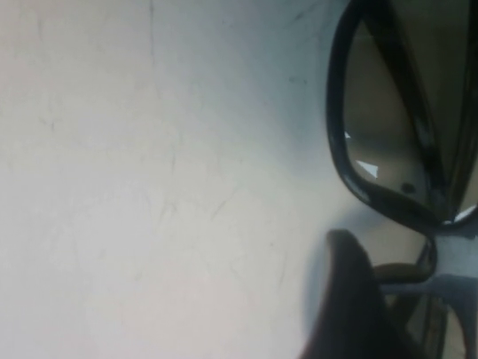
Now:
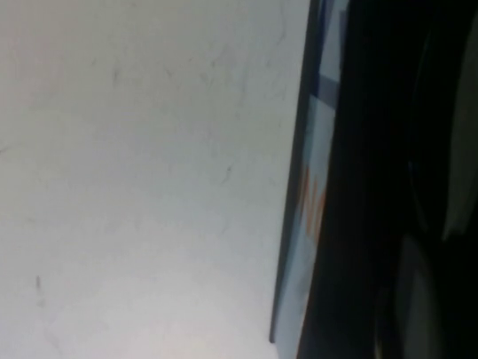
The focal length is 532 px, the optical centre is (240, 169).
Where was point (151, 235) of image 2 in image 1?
out of view
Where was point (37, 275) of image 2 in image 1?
out of view
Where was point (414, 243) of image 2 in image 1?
on the gripper
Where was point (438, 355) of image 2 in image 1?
on the gripper
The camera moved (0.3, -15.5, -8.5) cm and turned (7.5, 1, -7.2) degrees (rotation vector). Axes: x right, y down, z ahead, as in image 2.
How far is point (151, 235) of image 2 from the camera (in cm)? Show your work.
In image 1: out of view, so can't triangulate
Depth by eye ≈ 18.4 cm
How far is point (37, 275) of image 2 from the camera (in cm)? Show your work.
In image 1: out of view, so can't triangulate
Depth by eye ≈ 18.4 cm
